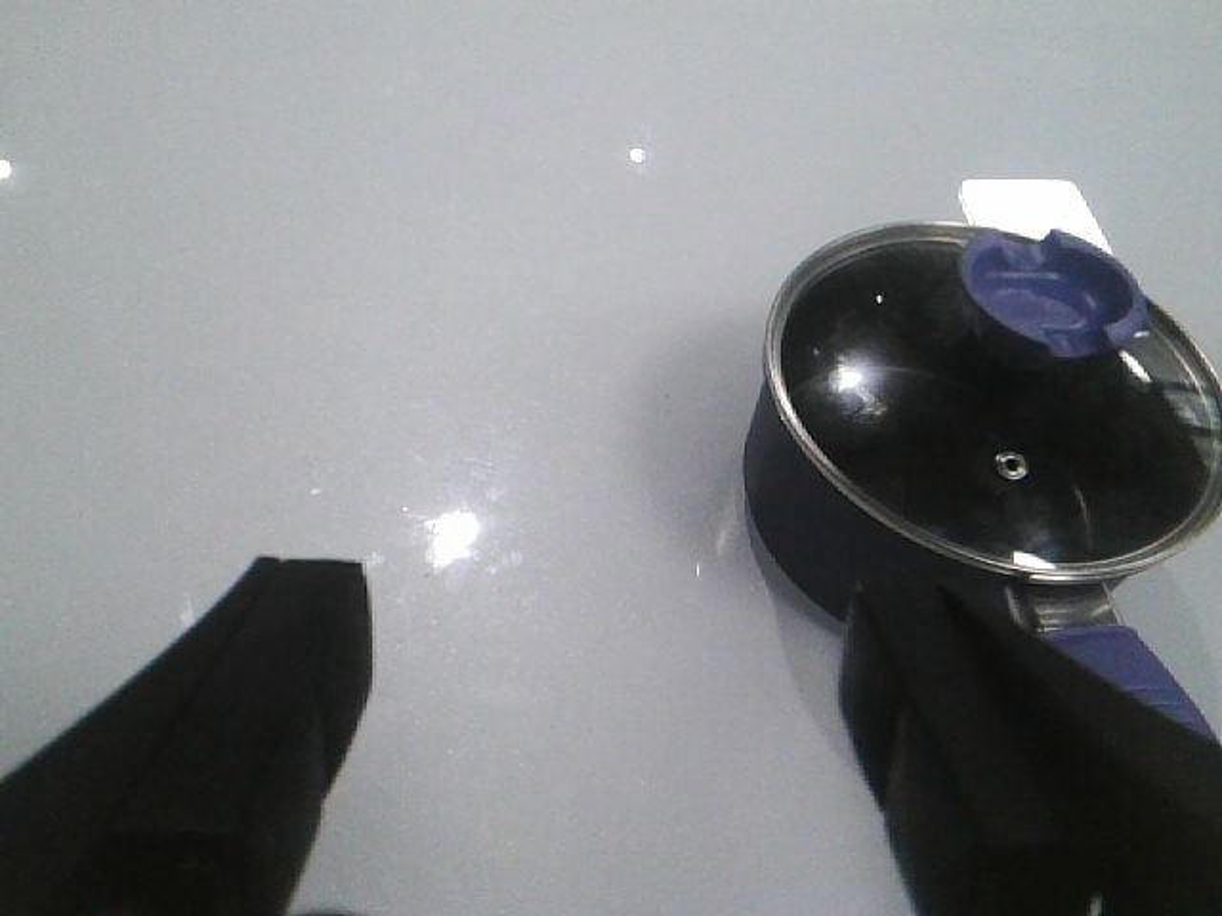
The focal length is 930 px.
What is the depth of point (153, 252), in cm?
48.8
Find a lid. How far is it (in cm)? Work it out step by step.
Location: (990, 390)
Edges: (983, 564), (1008, 237)
Span in the image = √((1008 - 983)² + (564 - 237)²) = 328 px
Physical span ≈ 11.6 cm
Distance = focal length · physical span / span in the image = 930 · 11.6 / 328 = 32.9 cm
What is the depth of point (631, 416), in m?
0.446
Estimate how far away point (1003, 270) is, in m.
0.326
